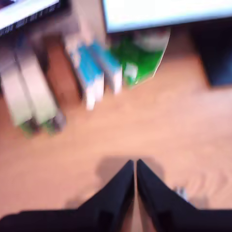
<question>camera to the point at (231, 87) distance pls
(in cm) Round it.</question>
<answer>Depth: 40 cm.</answer>
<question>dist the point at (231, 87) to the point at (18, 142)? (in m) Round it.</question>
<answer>That's roughly 0.40 m.</answer>
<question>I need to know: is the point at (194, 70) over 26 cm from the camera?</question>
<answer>Yes</answer>
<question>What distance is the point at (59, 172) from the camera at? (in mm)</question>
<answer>Close to 353 mm.</answer>
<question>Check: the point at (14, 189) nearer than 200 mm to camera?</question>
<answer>No</answer>
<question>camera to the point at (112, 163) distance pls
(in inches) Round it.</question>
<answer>14 in from the camera.</answer>
